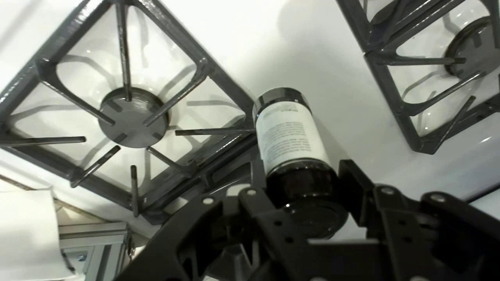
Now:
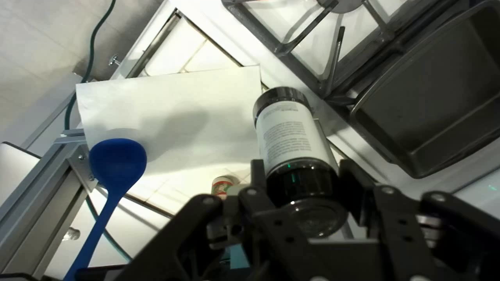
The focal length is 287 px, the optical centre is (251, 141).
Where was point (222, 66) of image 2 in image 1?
[4, 189]
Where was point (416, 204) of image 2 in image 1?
on the gripper
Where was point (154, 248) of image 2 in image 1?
on the gripper
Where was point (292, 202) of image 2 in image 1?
moved
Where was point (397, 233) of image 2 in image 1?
on the gripper
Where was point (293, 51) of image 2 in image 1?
[97, 171]
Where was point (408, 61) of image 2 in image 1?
hidden
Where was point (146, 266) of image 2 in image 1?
on the gripper
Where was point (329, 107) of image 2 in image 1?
[148, 218]
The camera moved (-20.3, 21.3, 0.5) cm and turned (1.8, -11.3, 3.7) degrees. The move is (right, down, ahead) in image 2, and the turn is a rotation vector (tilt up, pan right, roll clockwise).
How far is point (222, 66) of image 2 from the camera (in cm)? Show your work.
Same point in image 1: (4, 189)
Lens distortion: small
Without the rotation = (4, 189) rotated by (-1.8, 11.3, -3.7) degrees = (91, 204)
Disparity in y = 204 − 66 = 138 px
Pixels from centre = 204 − 141 = 63 px
Depth = (focal length × move down − pixels from centre × move ahead) / disparity = (287 × 21.3 − 63 × 0.5) / 138 = (6113.1 − 31.5) / 138 = 6081.6 / 138 = 44.1 cm
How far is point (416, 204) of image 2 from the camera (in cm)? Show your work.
Same point in image 1: it moves with the camera, so can't triangulate
Depth by eye ≈ 12.1 cm
